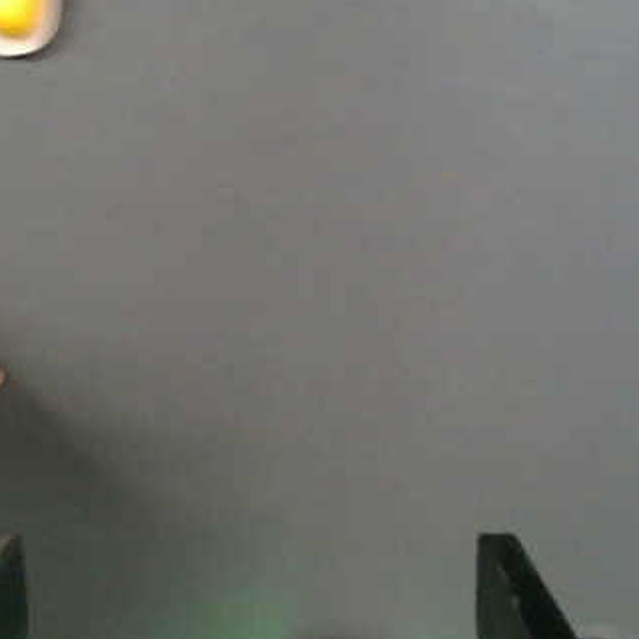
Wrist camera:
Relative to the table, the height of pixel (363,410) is 0.0 centimeters.
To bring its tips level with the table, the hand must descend 50.1 centimeters.
